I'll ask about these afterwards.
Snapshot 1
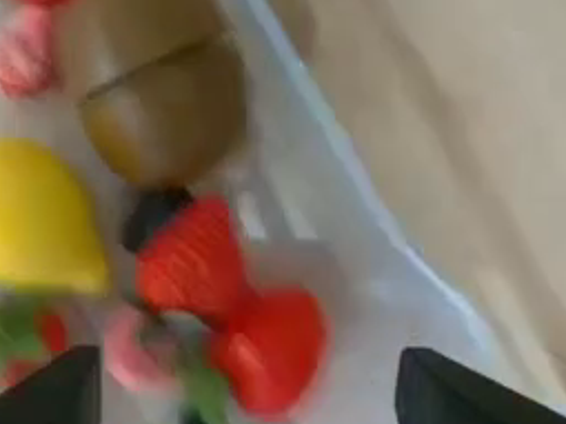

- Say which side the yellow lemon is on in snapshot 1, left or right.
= left
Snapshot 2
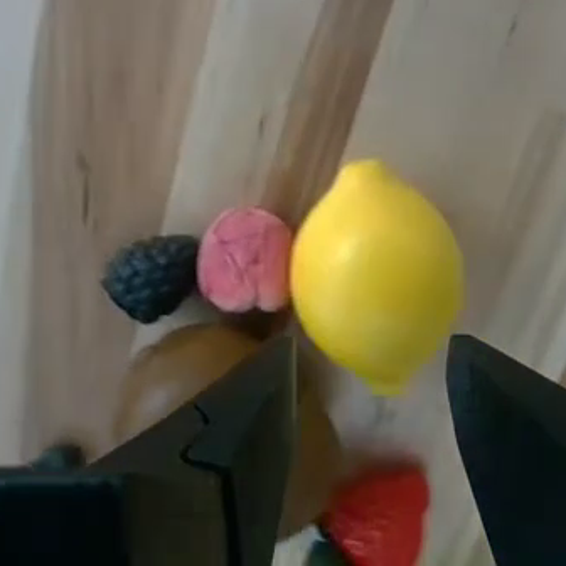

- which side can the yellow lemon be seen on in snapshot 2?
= right
